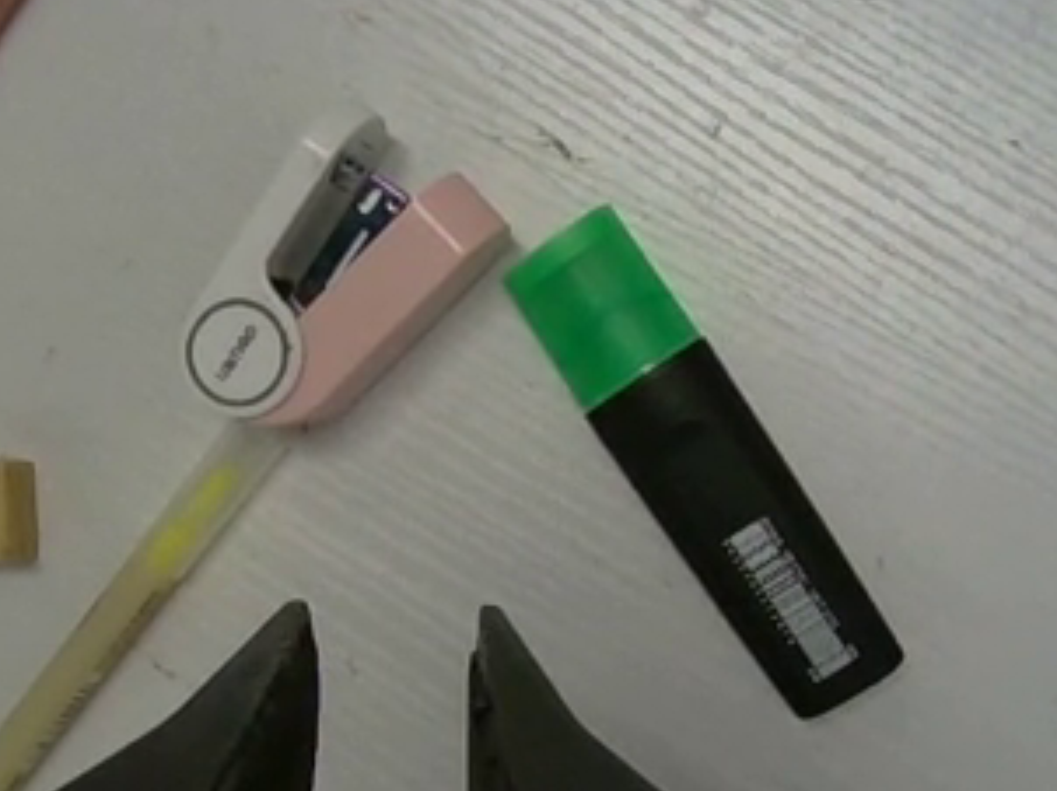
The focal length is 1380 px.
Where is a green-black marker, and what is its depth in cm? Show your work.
Location: (607, 320)
Edge pixels: (553, 240), (854, 691)
Size in pixels = sqrt((854 - 553)^2 + (691 - 240)^2) = 542 px
Actual size ≈ 10.3 cm
Depth = focal length * actual size / size in pixels = 1380 * 10.3 / 542 = 26.2 cm
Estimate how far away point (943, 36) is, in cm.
26.0
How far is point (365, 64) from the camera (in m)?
0.286
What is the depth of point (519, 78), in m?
0.279
